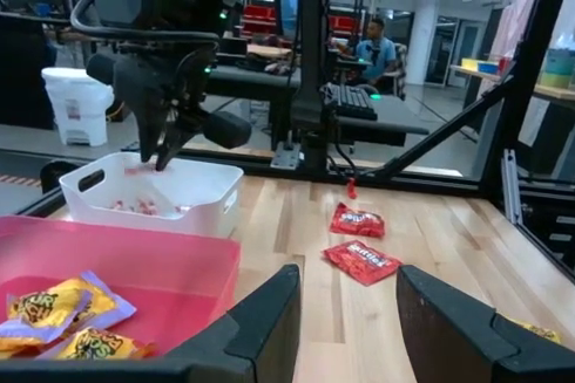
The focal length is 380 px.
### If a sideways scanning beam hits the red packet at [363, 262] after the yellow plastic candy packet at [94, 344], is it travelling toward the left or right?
right

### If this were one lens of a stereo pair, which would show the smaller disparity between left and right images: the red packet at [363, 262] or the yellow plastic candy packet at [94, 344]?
the red packet

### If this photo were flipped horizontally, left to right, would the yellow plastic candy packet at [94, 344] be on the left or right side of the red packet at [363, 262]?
right

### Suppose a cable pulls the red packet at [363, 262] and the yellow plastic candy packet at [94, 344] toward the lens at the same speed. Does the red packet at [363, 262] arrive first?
no

